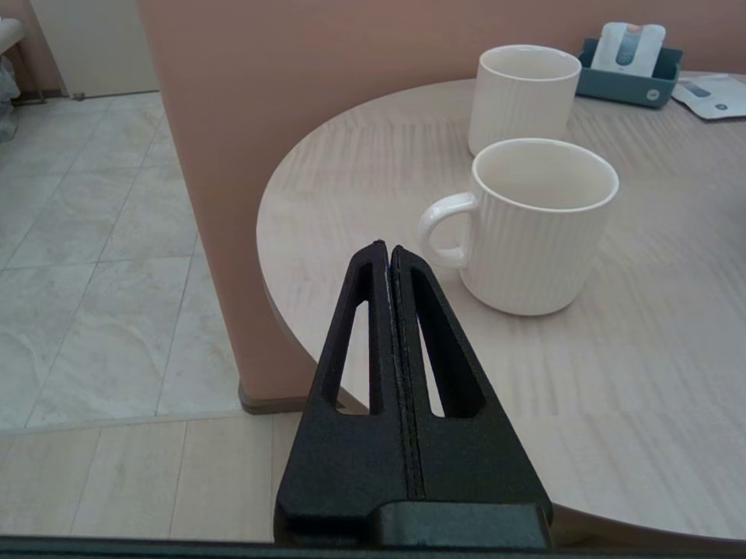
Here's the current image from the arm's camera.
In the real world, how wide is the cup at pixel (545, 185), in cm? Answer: Something like 9.1 centimeters.
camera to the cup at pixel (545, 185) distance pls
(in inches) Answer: That's 14.1 inches.
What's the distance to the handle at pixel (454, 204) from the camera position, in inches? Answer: 12.7 inches.
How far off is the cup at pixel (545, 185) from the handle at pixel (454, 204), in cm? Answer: About 8.5 centimeters, straight-line.
